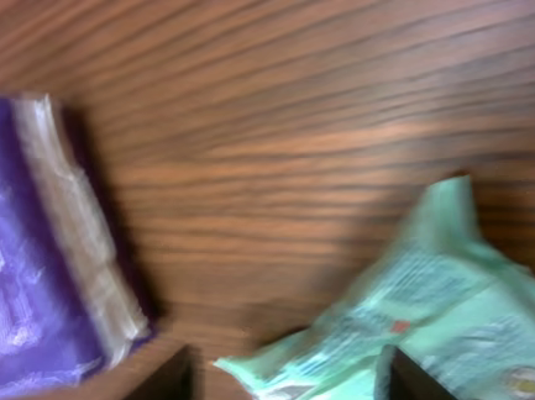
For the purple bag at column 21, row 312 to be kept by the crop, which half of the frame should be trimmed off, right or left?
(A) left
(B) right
B
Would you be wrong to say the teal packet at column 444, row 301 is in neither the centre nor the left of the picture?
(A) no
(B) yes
A
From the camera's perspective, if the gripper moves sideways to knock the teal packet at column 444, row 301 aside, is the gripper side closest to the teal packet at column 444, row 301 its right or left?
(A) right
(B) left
A
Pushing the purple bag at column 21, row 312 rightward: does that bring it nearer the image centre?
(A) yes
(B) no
A
